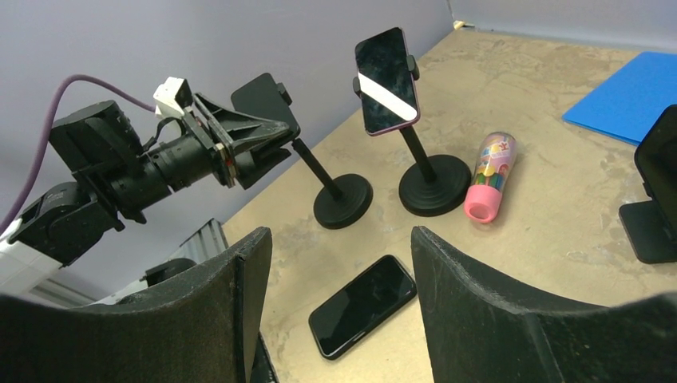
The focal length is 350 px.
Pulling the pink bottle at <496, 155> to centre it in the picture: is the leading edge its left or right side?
left
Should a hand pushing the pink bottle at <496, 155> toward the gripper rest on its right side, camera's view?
yes
